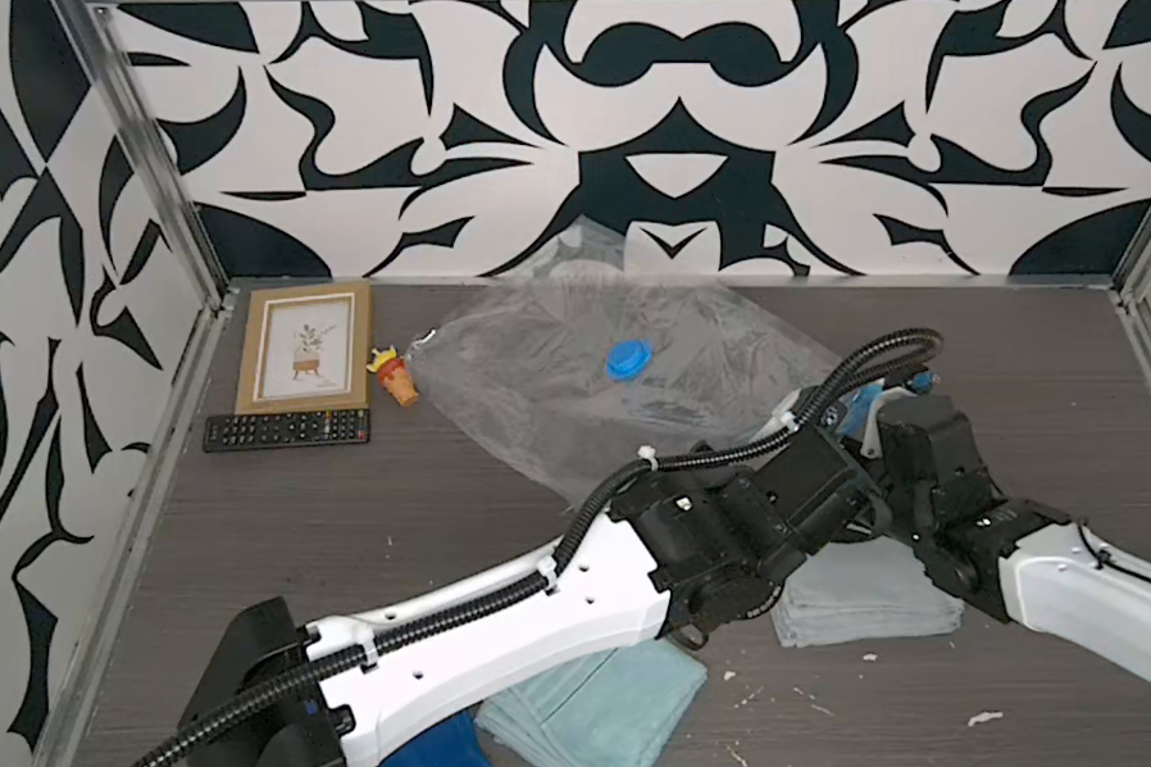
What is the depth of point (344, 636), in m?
0.45
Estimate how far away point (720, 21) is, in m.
1.00
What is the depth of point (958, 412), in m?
0.69
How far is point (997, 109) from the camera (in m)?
1.09
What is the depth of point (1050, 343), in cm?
119.9
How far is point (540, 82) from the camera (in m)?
1.05
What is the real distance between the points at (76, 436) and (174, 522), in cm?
13.0
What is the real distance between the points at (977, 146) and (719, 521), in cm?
76.1
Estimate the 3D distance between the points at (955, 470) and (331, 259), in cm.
85.2
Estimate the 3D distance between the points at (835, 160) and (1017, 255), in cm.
29.2
